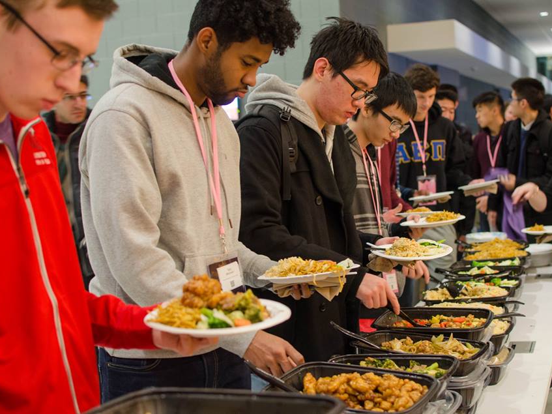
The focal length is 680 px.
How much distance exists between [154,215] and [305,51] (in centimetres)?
407

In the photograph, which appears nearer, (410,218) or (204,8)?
(204,8)

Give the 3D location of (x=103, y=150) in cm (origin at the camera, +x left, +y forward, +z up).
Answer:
(37, 145, 12)

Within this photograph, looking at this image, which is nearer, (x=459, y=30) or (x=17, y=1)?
(x=17, y=1)

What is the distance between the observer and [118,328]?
1.33m

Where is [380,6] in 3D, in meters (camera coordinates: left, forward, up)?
(-1.06, 6.82, 2.02)

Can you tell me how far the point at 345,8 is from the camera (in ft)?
18.5

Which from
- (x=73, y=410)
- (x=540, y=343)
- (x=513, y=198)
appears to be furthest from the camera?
(x=513, y=198)

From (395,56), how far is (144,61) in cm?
597

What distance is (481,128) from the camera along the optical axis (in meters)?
6.83

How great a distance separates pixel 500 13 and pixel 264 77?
39.2 ft

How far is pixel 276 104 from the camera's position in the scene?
2.24 meters

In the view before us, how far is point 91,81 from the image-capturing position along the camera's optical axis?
6242mm

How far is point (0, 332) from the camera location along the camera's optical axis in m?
1.11

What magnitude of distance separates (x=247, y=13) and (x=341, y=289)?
768 mm

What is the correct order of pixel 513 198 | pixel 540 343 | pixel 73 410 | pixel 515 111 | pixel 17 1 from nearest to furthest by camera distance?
pixel 17 1 → pixel 73 410 → pixel 540 343 → pixel 513 198 → pixel 515 111

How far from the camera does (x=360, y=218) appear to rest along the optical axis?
286 centimetres

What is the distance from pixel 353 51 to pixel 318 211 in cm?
56

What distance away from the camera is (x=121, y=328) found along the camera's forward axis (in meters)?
1.33

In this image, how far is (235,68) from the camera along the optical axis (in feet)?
5.39

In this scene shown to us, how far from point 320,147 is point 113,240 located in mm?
1008

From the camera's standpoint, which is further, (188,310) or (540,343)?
(540,343)

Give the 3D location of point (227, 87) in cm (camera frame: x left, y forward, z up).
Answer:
(12, 166, 29)
